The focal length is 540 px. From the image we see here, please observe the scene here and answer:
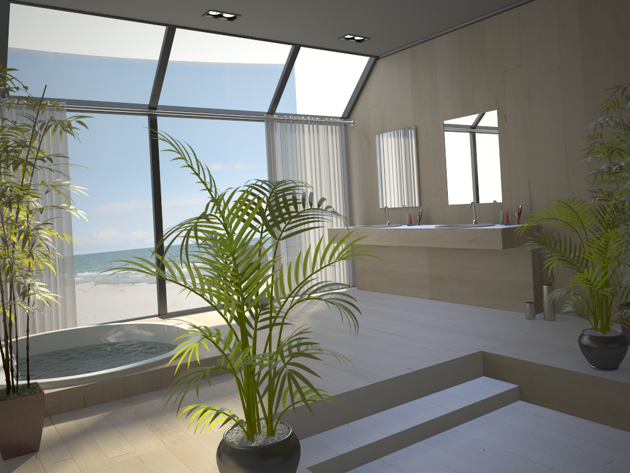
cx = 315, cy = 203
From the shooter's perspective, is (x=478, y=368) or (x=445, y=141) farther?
(x=445, y=141)

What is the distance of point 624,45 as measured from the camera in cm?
414

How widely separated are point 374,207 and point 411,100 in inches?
53.2

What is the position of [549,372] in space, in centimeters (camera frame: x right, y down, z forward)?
(141, 101, 328)

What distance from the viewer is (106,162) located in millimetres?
15033

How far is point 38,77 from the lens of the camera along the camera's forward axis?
14.2m

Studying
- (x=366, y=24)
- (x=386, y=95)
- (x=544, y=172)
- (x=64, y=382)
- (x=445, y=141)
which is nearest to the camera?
(x=64, y=382)

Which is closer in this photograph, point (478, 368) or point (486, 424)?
point (486, 424)

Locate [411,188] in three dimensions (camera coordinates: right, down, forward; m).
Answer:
(1.06, -0.17, 6.01)

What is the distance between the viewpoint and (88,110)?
512 cm

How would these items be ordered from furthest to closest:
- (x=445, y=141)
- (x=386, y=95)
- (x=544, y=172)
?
(x=386, y=95) → (x=445, y=141) → (x=544, y=172)

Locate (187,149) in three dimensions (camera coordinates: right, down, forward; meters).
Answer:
(-3.74, -1.59, 15.96)

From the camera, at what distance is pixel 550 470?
2.56 m

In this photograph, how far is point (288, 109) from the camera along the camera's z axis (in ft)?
55.5

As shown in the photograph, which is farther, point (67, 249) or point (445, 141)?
point (445, 141)

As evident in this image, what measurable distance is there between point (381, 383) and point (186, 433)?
1150 mm

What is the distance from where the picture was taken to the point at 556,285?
4673 mm

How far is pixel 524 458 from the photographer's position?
269cm

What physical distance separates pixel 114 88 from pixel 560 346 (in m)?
14.2

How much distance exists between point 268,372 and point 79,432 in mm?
1536

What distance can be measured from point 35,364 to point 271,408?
8.95ft

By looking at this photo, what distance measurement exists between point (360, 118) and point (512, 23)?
223 centimetres

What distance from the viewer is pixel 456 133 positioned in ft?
18.0
